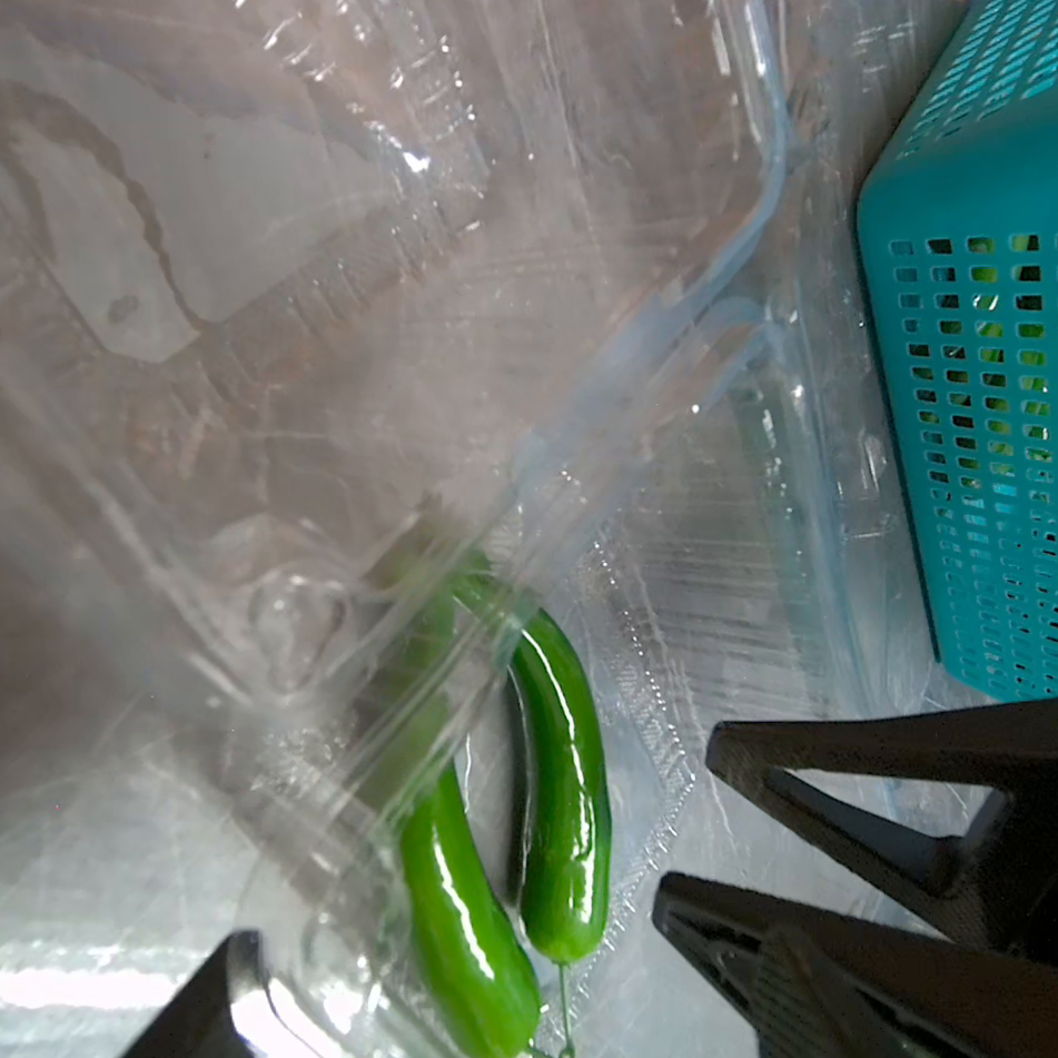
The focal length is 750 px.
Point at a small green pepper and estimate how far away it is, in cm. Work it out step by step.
Position in the image: (480, 972)
Edges: (413, 810), (513, 1057)
Span in pixels = √((513 − 413)² + (1057 − 810)²) = 266 px
True span ≈ 5.6 cm
Distance = focal length × true span / span in pixels = 750 × 5.6 / 266 = 15.8 cm
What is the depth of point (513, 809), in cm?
18.3
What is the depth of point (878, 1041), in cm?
7.3
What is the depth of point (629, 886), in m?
0.222
